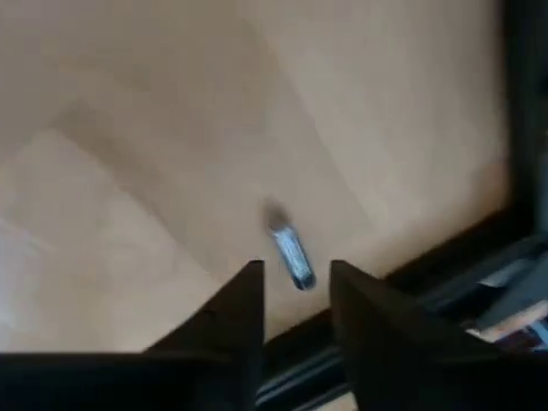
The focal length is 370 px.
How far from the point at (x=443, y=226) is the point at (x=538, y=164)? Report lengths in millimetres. 47 mm.
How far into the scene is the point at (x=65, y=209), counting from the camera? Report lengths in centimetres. 11.4 cm.
